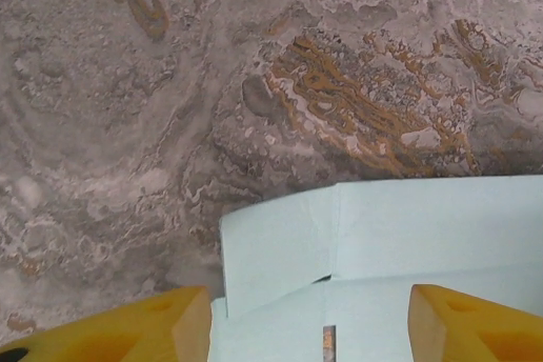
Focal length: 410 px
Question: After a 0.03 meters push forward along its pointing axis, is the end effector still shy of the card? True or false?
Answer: true

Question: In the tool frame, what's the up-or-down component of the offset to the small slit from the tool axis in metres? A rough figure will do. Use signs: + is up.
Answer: -0.06

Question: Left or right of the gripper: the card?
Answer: right

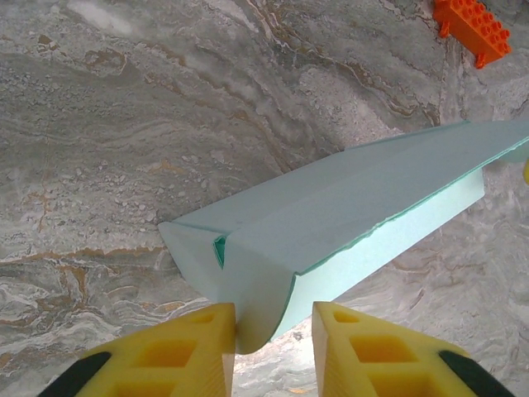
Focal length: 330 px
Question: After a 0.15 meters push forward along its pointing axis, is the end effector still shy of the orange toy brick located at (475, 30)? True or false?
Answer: true

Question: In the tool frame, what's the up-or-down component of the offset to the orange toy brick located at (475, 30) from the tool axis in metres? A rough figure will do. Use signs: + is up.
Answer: +0.09

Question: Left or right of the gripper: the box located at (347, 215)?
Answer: right

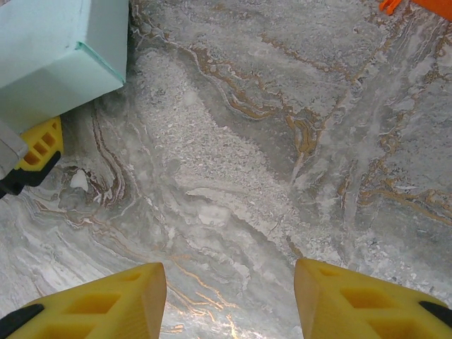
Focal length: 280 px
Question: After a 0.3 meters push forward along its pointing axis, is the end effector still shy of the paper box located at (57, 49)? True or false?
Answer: false

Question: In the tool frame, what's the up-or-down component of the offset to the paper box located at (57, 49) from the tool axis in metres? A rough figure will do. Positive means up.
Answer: +0.07

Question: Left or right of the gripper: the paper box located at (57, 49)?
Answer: left

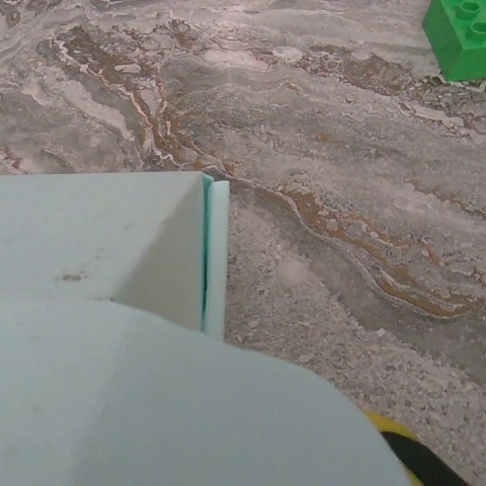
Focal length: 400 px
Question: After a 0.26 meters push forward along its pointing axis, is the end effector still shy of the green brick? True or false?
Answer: false

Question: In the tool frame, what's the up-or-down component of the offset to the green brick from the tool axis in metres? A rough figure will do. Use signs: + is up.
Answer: +0.08

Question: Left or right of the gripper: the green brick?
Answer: right

